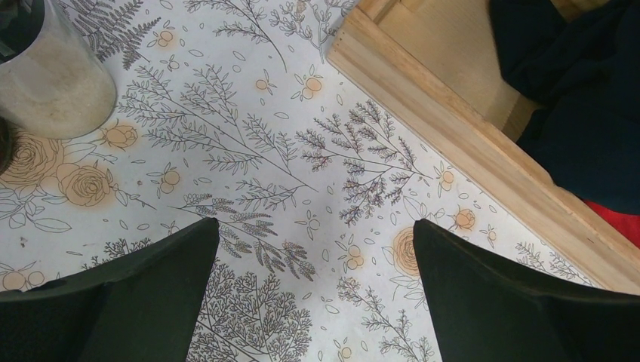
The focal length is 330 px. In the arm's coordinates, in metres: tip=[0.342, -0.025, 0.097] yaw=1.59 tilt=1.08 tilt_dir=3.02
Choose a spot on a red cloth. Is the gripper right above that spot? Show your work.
Red cloth: at (623, 222)
Spot straight below the gripper: (284, 234)
Error right in the picture ≈ 0.305 m
Error up in the picture ≈ 0.013 m
Picture right, in the arm's axes = (cos(yaw), sin(yaw)) = (cos(1.59), sin(1.59)) = (-0.019, 1.000)
Picture up, in the arm's axes = (-sin(yaw), cos(yaw)) = (-1.000, -0.019)
Move = error right × picture right + error up × picture up = 0.305 × (-0.019, 1.000) + 0.013 × (-1.000, -0.019) = (-0.019, 0.305) m
Goal = tip + move = (0.342, -0.025) + (-0.019, 0.305) = (0.323, 0.280) m
Length of the move = √((-0.019)² + 0.305²) = 0.306 m
Lined up (within 0.02 m)? 0.306 ≥ 0.02, so no
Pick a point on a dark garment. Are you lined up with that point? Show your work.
Dark garment: at (570, 63)
Spot straight below the gripper: (284, 234)
Error right in the picture ≈ 0.239 m
Error up in the picture ≈ 0.147 m
Picture right, in the arm's axes = (cos(yaw), sin(yaw)) = (cos(1.59), sin(1.59)) = (-0.019, 1.000)
Picture up, in the arm's axes = (-sin(yaw), cos(yaw)) = (-1.000, -0.019)
Move = error right × picture right + error up × picture up = 0.239 × (-0.019, 1.000) + 0.147 × (-1.000, -0.019) = (-0.152, 0.236) m
Goal = tip + move = (0.342, -0.025) + (-0.152, 0.236) = (0.190, 0.211) m
Length of the move = √((-0.152)² + 0.236²) = 0.281 m
Lined up (within 0.02 m)? 0.281 ≥ 0.02, so no
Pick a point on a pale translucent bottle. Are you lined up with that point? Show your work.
Pale translucent bottle: at (59, 94)
Spot straight below the gripper: (284, 234)
Error right in the picture ≈ -0.131 m
Error up in the picture ≈ 0.071 m
Picture right, in the arm's axes = (cos(yaw), sin(yaw)) = (cos(1.59), sin(1.59)) = (-0.019, 1.000)
Picture up, in the arm's axes = (-sin(yaw), cos(yaw)) = (-1.000, -0.019)
Move = error right × picture right + error up × picture up = -0.131 × (-0.019, 1.000) + 0.071 × (-1.000, -0.019) = (-0.069, -0.132) m
Goal = tip + move = (0.342, -0.025) + (-0.069, -0.132) = (0.273, -0.157) m
Length of the move = √((-0.069)² + (-0.132)²) = 0.149 m
Lined up (within 0.02 m)? 0.149 ≥ 0.02, so no
